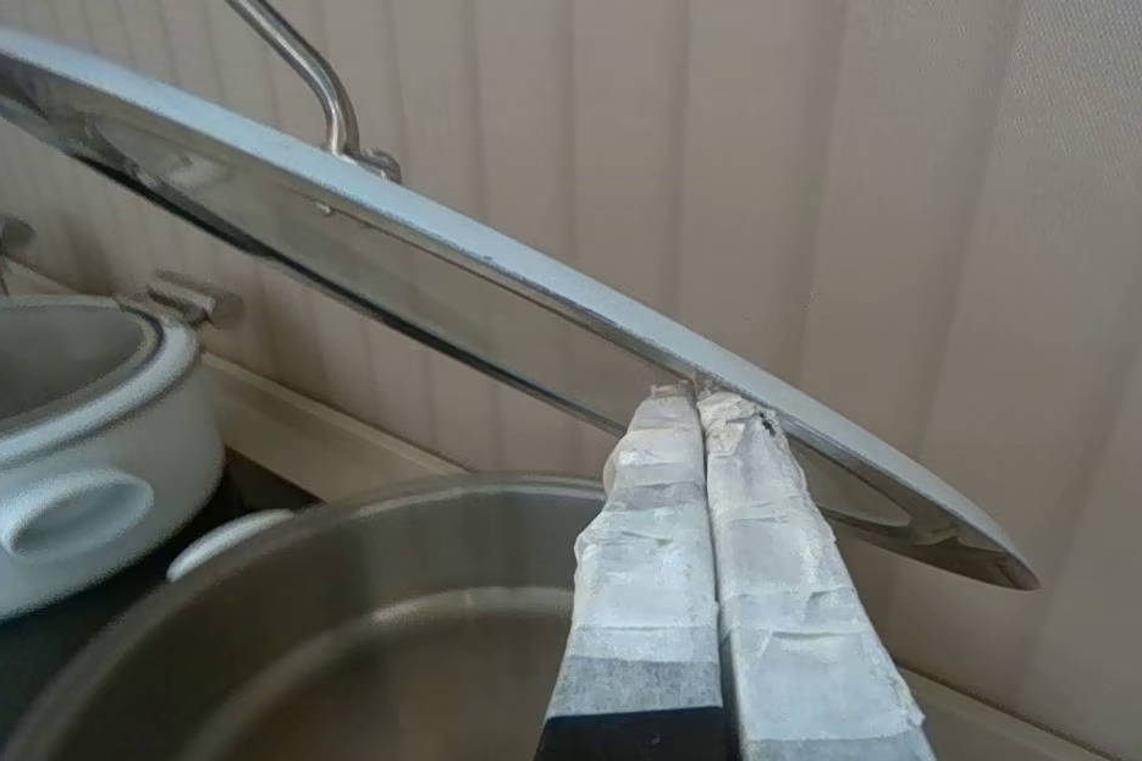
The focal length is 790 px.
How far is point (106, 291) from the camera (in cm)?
83.5
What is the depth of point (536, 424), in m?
0.531
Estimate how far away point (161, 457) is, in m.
0.508
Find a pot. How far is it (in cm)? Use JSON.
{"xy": [33, 429], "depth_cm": 44.5}
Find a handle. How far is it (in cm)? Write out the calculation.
Position in the image: (72, 514)
Edge pixels: (59, 476), (85, 552)
Apparent span = sqrt((85 - 59)**2 + (552 - 476)**2) = 80 px
Physical span ~ 4.8 cm
Distance = focal length * physical span / apparent span = 790 * 4.8 / 80 = 47.4 cm
